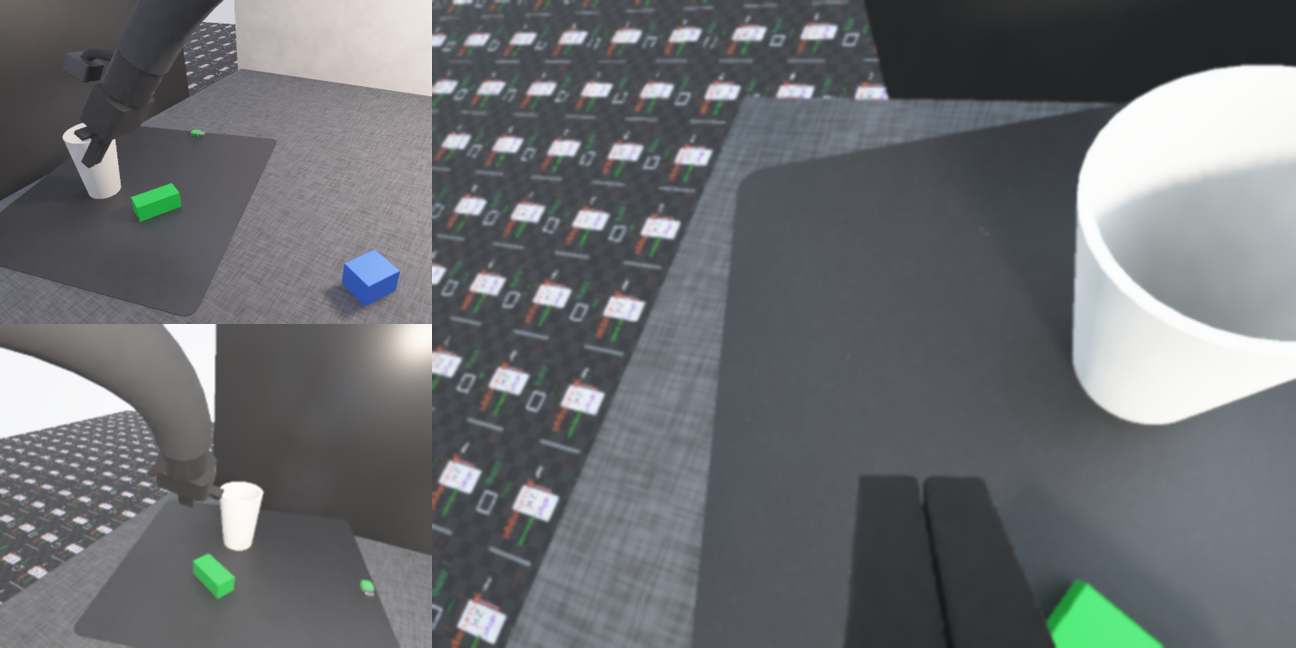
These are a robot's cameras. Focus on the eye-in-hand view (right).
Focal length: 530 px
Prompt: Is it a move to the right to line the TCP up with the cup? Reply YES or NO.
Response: YES.

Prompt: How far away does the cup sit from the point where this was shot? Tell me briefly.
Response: Roughly 19 cm.

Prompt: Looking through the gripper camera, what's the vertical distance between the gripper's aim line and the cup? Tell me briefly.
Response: Nudge it 5 cm up.

